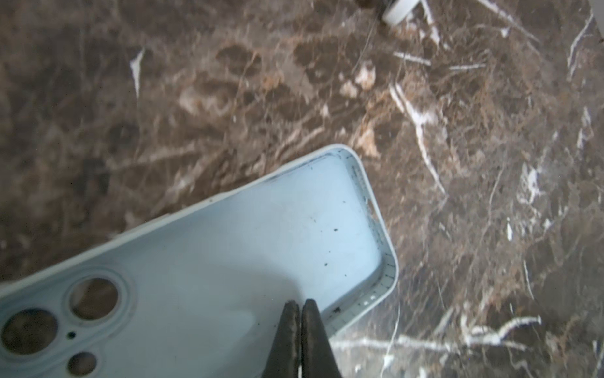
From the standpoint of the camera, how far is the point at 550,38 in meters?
0.197

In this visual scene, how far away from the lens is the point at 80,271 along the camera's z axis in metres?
0.075

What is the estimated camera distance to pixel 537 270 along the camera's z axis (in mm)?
167

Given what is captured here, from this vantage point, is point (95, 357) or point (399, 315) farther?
point (399, 315)

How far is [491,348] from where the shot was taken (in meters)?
0.145

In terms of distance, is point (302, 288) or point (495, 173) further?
point (495, 173)

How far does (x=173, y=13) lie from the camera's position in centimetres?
9.1

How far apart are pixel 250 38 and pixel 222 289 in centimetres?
10.5

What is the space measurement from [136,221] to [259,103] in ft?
0.221

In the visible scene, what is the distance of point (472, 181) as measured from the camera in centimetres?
14.9

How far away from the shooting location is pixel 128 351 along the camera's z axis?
0.257ft

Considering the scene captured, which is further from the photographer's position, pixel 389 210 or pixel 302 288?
pixel 389 210

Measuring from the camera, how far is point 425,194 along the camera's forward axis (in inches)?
5.26

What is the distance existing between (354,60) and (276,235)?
9.7 cm

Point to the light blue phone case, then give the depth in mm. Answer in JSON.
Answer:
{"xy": [227, 263], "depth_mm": 92}

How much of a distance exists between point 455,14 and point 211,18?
0.165 meters

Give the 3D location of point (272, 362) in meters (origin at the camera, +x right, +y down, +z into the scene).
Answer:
(-0.008, 0.047, 0.063)

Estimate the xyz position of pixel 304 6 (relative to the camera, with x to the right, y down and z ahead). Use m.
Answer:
(0.001, -0.088, 0.112)
